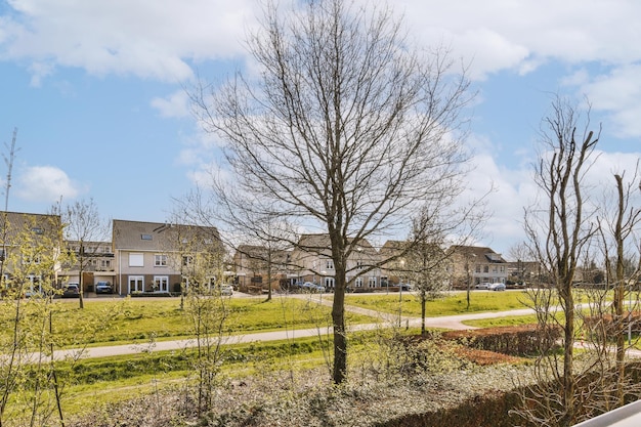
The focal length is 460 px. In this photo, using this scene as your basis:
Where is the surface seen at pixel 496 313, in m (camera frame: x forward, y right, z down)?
(27.11, 10.34, 5.91)

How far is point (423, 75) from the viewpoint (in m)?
7.54

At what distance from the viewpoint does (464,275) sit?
127ft

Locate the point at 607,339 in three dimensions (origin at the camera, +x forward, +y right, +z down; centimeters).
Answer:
(480, 300, 131)

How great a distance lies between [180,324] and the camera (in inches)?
723

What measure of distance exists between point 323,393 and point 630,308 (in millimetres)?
3743

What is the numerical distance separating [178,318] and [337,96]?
1476cm

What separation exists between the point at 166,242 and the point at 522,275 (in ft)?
108

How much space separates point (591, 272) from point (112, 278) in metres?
43.0

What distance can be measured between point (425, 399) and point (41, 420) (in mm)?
4831

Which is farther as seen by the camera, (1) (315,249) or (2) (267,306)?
(2) (267,306)

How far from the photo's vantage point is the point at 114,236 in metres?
38.8

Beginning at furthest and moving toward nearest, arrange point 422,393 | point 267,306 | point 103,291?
1. point 103,291
2. point 267,306
3. point 422,393

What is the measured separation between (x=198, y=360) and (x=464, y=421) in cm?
461

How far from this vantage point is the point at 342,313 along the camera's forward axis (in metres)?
8.10

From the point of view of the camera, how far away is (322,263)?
1018cm

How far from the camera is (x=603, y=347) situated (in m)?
4.14

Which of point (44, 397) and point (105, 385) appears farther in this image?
point (105, 385)

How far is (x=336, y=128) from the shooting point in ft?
24.4

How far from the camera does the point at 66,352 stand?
6.64 meters

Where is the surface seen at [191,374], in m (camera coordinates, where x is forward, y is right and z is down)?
(8.11, -2.26, 2.83)

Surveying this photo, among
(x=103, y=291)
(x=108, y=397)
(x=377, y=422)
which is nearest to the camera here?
(x=377, y=422)

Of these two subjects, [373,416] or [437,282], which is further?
[437,282]
